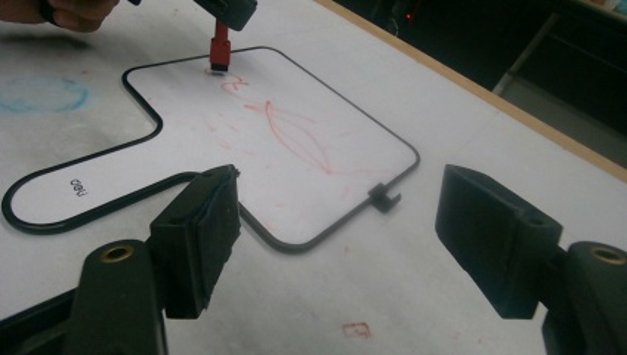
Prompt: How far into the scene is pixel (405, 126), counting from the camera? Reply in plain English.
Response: From the viewpoint of this photo, pixel (405, 126) is 30.7cm away.

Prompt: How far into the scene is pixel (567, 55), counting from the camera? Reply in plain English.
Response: From the viewpoint of this photo, pixel (567, 55) is 128.2cm away.

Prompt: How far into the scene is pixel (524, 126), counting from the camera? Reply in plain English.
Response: From the viewpoint of this photo, pixel (524, 126) is 37.3cm away.

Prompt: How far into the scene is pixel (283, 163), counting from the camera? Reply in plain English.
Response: From the viewpoint of this photo, pixel (283, 163) is 22.2cm away.

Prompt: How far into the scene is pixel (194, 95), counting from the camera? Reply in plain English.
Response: From the viewpoint of this photo, pixel (194, 95) is 24.9cm away.

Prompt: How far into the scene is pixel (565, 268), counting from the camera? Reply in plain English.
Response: From the viewpoint of this photo, pixel (565, 268) is 6.5cm away.

